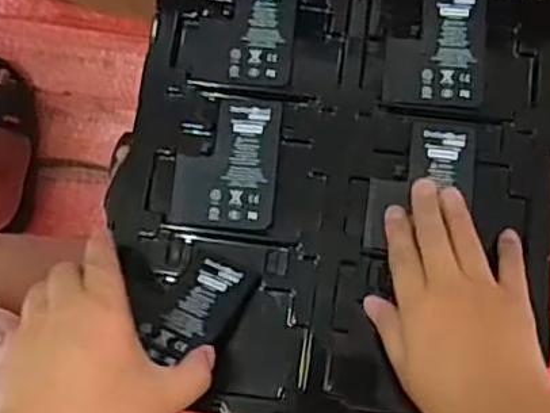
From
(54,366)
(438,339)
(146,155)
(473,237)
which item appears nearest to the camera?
(54,366)

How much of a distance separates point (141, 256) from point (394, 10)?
9.42 inches

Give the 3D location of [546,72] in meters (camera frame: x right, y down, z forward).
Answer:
(0.182, -0.090, 0.501)

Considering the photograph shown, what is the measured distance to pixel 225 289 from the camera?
46.8cm

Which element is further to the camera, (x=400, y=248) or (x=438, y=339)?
(x=400, y=248)

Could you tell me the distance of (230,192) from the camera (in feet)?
1.63

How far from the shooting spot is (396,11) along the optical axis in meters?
0.52

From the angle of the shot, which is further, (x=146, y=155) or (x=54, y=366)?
(x=146, y=155)

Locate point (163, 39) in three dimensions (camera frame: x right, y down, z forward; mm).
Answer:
(-76, -114, 514)

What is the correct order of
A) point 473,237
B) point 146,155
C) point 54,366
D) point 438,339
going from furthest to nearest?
point 146,155 > point 473,237 > point 438,339 > point 54,366

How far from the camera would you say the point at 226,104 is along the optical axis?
507 millimetres

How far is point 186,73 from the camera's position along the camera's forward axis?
20.06 inches

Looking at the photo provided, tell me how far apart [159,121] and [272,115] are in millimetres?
76

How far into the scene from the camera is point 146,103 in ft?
1.65

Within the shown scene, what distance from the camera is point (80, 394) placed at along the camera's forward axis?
14.11 inches

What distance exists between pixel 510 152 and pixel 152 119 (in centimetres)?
23.6

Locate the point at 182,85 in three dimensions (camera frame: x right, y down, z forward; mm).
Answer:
(-62, -81, 507)

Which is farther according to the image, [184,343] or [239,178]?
[239,178]

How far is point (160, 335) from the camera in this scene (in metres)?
0.44

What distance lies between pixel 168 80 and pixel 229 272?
13.7 centimetres

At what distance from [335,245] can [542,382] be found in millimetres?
155

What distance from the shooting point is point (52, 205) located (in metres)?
1.03

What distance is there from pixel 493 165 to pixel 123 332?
0.847 ft
